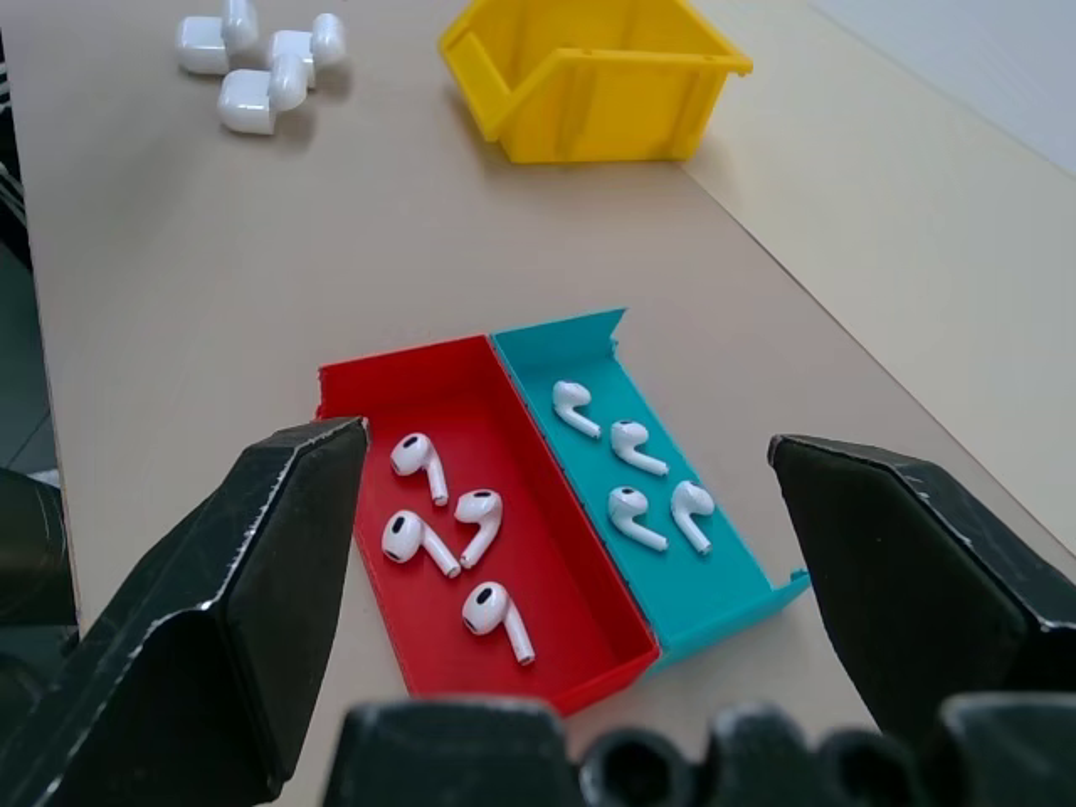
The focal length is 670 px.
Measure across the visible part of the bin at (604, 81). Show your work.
Physical size ~ 17.9 cm
Opposite edges: (458, 81), (723, 81)
Apparent size = 723 - 458 = 265 px
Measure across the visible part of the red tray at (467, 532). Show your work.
Physical size ~ 8.1 cm
Opposite edges: (367, 567), (574, 496)
Apparent size = sqrt((574 - 367)**2 + (567 - 496)**2) = 219 px
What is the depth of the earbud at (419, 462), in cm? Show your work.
Physical size ~ 2.8 cm
Opposite edges: (399, 442), (448, 491)
Apparent size = sqrt((448 - 399)**2 + (491 - 442)**2) = 69 px
Distance = focal length * physical size / apparent size = 670 * 2.8 / 69 = 27.2 cm
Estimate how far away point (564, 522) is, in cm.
25.6
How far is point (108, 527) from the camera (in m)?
0.233
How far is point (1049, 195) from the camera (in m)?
0.551
